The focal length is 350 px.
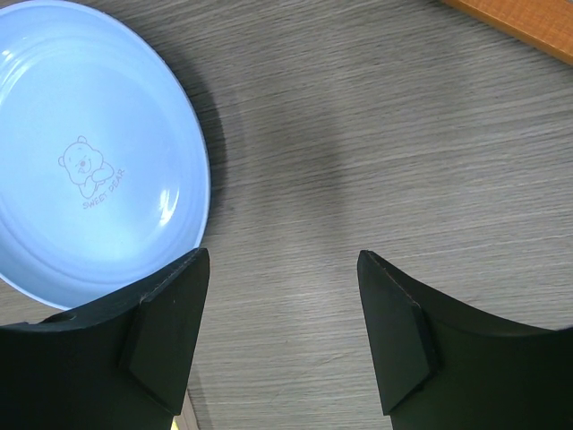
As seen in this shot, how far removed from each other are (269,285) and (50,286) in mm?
157

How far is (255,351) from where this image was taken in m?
0.261

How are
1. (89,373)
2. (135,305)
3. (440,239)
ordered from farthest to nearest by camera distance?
(440,239), (135,305), (89,373)

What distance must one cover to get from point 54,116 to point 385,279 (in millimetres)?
244

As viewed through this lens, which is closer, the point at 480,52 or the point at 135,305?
the point at 135,305

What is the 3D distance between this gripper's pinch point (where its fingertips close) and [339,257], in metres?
0.093

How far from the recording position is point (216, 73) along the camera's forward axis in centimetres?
21.9

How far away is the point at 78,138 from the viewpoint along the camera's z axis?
0.779 feet

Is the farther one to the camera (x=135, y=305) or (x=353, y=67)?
(x=353, y=67)

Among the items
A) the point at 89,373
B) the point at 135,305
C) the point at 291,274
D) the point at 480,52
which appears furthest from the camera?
the point at 291,274

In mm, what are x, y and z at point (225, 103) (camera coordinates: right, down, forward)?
(-40, -70, 222)

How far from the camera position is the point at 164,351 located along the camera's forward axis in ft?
0.319

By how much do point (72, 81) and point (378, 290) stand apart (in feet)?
0.765

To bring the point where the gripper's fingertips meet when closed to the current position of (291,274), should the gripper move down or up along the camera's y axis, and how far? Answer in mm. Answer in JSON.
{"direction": "down", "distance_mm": 23}

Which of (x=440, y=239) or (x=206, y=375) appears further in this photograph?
(x=206, y=375)

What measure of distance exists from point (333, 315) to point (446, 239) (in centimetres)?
9.1

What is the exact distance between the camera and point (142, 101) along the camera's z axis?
0.225 meters

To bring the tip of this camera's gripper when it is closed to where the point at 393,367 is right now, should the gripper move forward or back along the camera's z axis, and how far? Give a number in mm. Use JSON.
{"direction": "back", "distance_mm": 50}

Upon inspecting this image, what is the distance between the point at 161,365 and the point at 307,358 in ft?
0.588

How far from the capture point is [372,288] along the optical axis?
125 millimetres

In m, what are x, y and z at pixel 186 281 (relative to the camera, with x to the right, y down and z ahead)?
(-0.034, 0.022, 0.117)

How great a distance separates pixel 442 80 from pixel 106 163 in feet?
0.723

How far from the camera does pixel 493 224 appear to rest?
213 mm

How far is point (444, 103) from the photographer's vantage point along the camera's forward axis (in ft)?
0.663

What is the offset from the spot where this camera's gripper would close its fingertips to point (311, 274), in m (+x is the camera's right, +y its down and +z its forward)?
(0.019, 0.023, 0.090)

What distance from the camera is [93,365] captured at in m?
0.062

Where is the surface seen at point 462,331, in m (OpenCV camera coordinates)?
(0.032, 0.021, 0.063)
